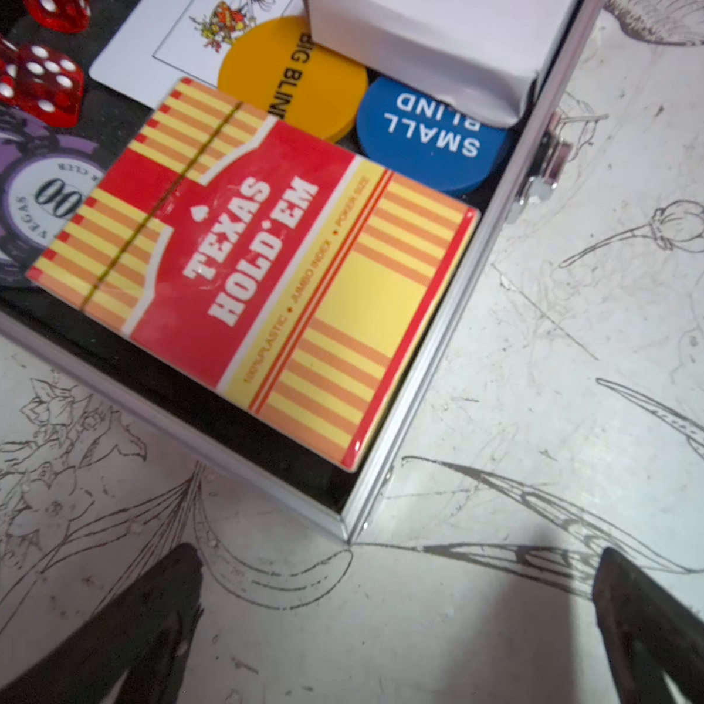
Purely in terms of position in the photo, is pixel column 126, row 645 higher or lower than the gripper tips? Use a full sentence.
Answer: Pixel column 126, row 645 is lower in the photo.
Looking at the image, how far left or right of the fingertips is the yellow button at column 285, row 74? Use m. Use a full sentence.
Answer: The arm's lateral step to align the jaws with the yellow button at column 285, row 74 is 0.04 meters to the left.
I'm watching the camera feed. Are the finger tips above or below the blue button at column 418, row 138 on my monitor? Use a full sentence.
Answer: The finger tips appear below the blue button at column 418, row 138 in the image.
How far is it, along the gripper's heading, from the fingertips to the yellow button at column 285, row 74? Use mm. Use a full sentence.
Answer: The approach-axis offset between the TCP and the yellow button at column 285, row 74 is 84 millimeters.
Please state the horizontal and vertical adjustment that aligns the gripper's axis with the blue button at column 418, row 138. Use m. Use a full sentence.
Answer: The alignment correction needed for the blue button at column 418, row 138 in gripper coordinates is 0.01 meters to the right and 0.09 meters up.
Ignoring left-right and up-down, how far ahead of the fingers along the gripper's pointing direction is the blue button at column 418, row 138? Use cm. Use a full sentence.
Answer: The axial distance from the jaws to the blue button at column 418, row 138 is 6 centimeters.
